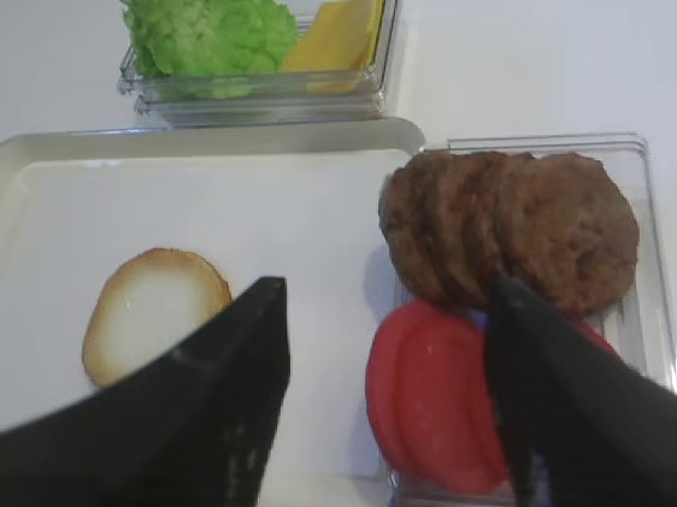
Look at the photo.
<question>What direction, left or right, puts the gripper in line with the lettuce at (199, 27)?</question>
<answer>left</answer>
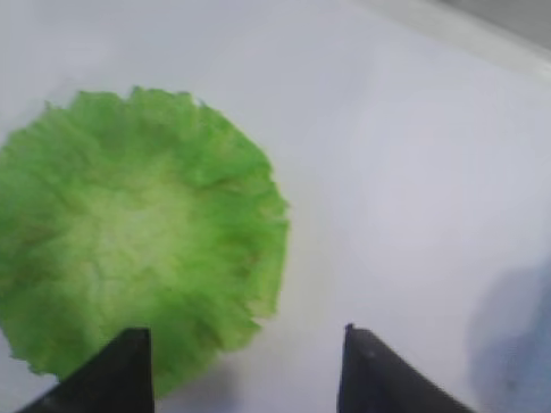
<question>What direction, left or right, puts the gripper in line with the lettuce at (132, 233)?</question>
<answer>left</answer>
